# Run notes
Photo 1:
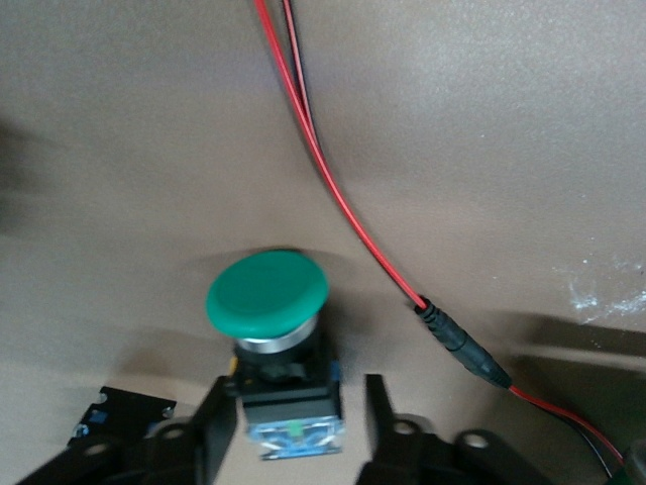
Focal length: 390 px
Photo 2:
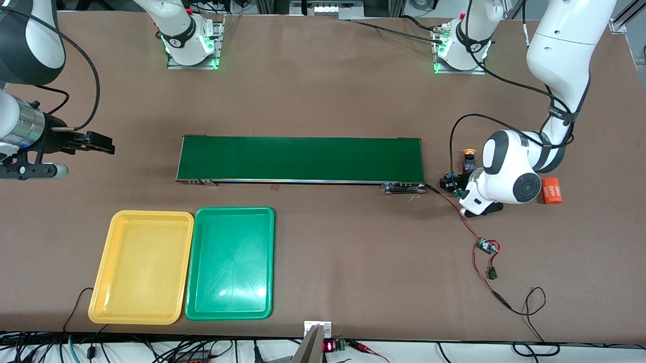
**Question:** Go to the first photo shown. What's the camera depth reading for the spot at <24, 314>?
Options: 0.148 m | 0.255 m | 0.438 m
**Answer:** 0.148 m

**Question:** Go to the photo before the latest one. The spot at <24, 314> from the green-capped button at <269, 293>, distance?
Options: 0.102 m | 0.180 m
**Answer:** 0.102 m

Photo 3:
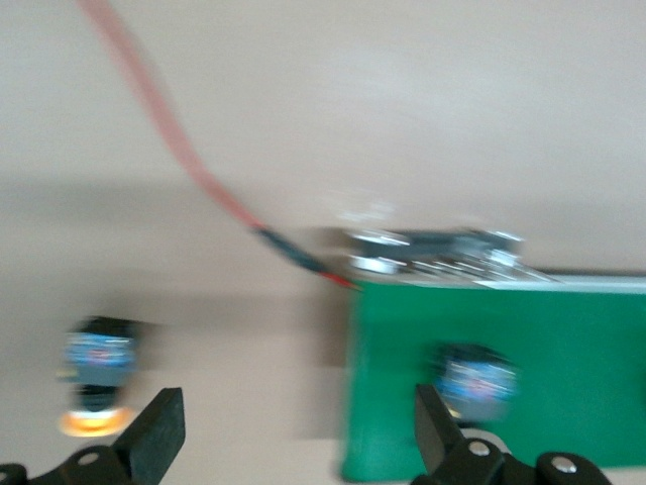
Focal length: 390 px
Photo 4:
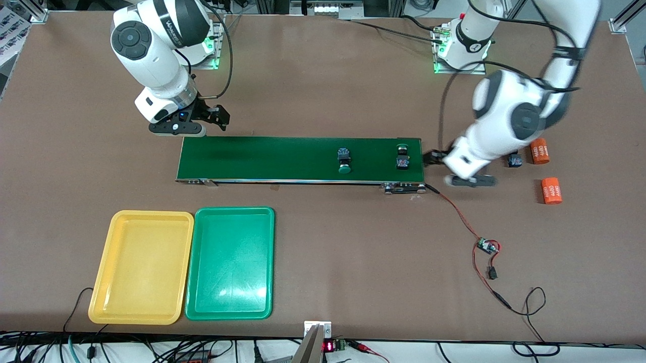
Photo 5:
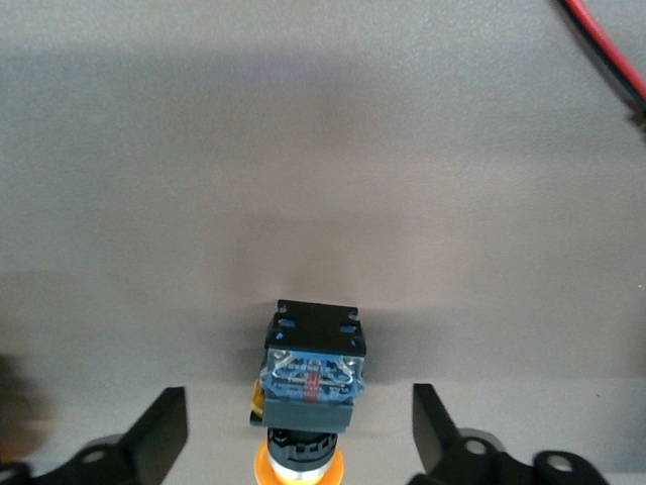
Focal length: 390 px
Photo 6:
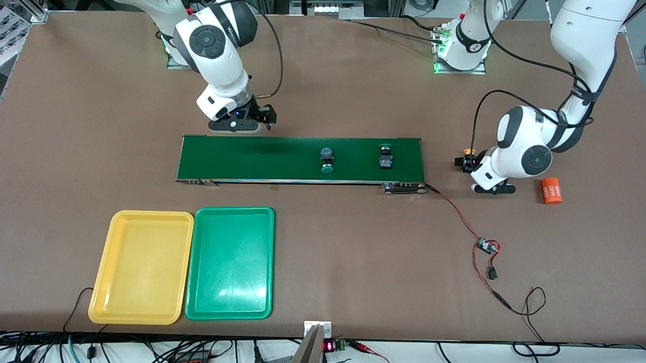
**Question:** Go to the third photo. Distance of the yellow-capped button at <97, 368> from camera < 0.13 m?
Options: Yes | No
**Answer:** No

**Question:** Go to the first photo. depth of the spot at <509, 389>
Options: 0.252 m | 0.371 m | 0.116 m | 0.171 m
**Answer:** 0.171 m

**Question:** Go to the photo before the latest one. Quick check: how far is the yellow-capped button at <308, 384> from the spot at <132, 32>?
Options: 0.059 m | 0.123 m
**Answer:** 0.123 m

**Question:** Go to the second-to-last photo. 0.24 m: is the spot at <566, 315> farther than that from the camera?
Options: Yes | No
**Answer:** No

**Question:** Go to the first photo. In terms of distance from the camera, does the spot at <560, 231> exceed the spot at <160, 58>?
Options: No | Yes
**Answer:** Yes

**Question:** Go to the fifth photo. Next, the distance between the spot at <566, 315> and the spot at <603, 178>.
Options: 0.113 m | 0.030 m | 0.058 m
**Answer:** 0.058 m

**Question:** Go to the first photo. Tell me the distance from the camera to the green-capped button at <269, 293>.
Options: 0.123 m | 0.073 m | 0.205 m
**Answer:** 0.123 m

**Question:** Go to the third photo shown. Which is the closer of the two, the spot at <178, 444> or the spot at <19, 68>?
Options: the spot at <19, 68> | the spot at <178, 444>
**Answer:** the spot at <178, 444>

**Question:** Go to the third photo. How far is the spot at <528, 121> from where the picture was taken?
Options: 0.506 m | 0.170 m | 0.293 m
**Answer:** 0.293 m

